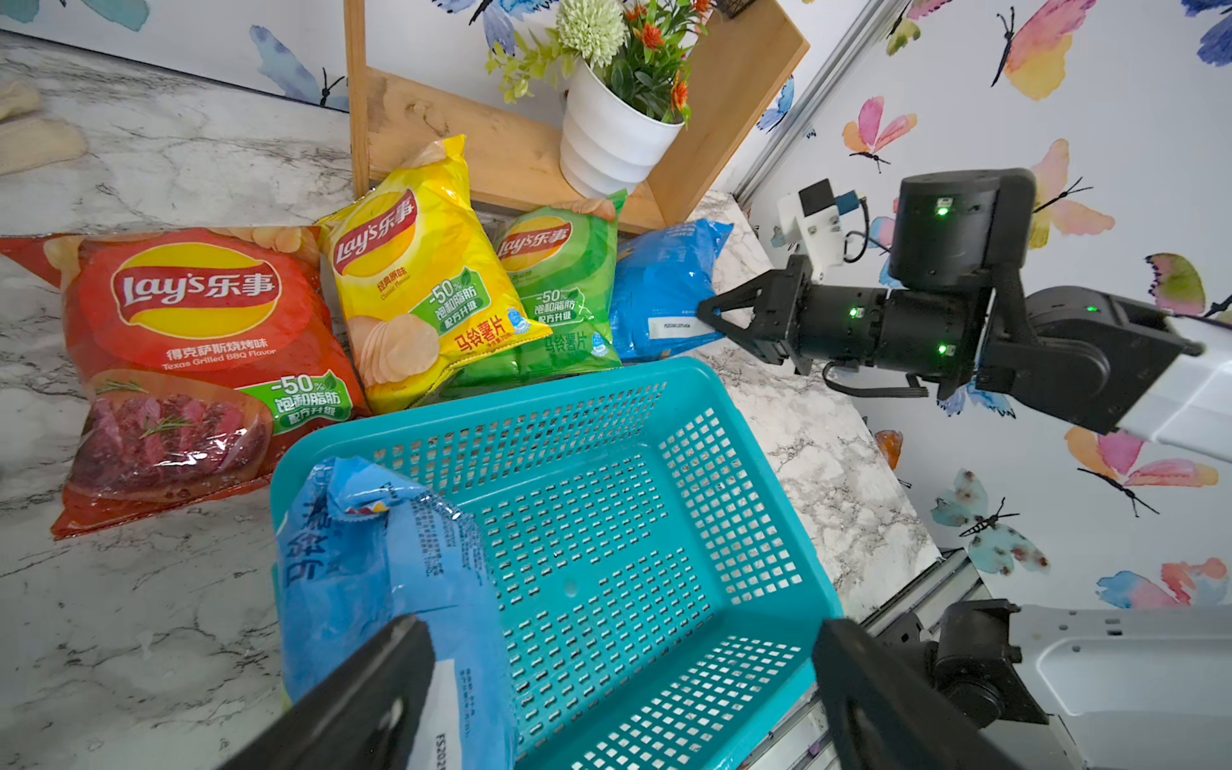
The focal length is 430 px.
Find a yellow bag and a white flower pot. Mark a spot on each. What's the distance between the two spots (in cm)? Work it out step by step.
Yellow bag: at (434, 311), depth ≈ 32.2 cm
White flower pot: at (613, 142), depth ≈ 44.3 cm
Gap in the image plane ≈ 22.6 cm
Depth gap = 44.3 - 32.2 = 12.1 cm
Distance = √(gap in the image plane² + depth gap²) = √(22.6² + 12.1²) = 25.6 cm
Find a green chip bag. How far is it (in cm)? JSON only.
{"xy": [558, 244], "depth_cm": 40.3}
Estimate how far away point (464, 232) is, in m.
0.34
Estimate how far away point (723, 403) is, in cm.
41.5
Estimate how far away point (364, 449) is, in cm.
25.7
